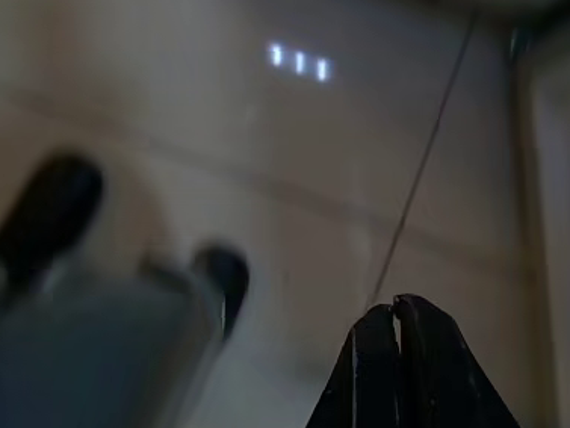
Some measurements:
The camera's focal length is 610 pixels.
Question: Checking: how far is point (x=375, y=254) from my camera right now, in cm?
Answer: 65.1

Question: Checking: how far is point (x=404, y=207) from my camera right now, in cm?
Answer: 64.9

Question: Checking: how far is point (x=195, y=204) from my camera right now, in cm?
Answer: 64.9

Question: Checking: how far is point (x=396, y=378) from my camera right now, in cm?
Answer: 8.0

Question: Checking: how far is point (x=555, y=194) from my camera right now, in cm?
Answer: 56.3

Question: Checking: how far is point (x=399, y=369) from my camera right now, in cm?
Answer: 8.2

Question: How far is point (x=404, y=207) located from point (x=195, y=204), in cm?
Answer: 22.3

